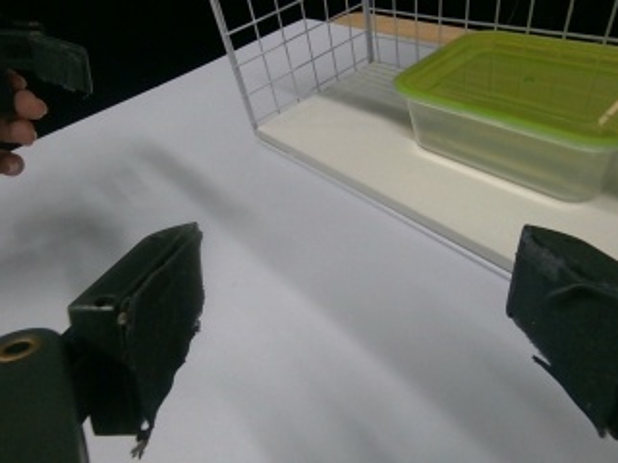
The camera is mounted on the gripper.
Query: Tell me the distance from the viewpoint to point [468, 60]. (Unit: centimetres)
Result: 30.8 cm
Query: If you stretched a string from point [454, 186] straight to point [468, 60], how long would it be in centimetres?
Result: 10.6 cm
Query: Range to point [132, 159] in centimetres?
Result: 41.2 cm
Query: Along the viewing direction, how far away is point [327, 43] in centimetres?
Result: 52.4 cm
